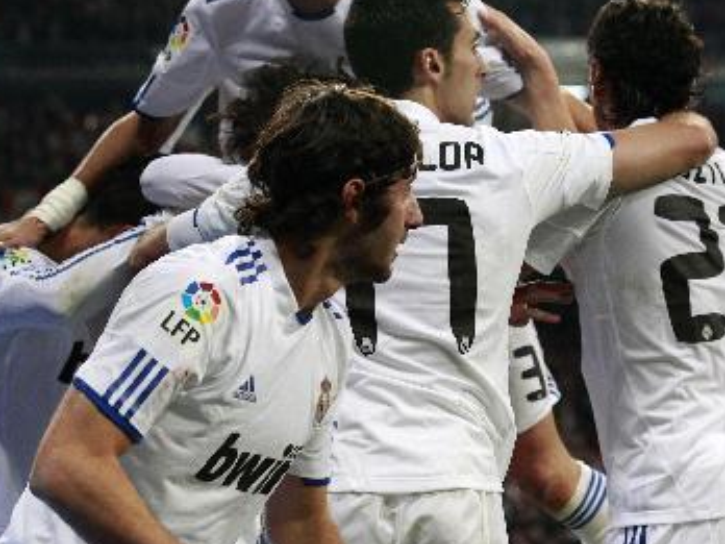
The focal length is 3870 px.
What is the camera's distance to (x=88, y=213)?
42.5 feet

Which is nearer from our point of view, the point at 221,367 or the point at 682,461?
the point at 221,367

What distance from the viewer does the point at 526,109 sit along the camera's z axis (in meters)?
12.8

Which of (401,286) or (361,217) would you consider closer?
(361,217)

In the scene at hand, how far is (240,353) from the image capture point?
823cm

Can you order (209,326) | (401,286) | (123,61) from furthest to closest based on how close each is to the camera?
(123,61)
(401,286)
(209,326)

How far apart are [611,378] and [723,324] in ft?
1.32

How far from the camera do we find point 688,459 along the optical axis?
37.4 feet

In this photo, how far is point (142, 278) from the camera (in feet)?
26.6

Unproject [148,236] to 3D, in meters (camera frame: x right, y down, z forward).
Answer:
(-0.57, -0.09, 10.33)

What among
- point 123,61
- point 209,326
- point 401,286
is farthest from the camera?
point 123,61

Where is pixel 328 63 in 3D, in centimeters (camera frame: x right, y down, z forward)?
(-12, -72, 1335)

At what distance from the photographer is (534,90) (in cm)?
1260

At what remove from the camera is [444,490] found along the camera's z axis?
1088cm

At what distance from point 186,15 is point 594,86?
2.39 meters

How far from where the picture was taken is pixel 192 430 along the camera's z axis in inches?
323

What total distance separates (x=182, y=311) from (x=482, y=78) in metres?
4.59

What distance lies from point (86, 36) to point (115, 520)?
63110mm

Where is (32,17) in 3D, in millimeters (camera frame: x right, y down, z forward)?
(-6071, -4673, 71100)

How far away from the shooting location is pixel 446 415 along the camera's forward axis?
36.0 ft

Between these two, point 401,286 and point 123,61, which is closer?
point 401,286

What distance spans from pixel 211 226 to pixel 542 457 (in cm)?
452

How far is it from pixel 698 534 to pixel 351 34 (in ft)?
5.85
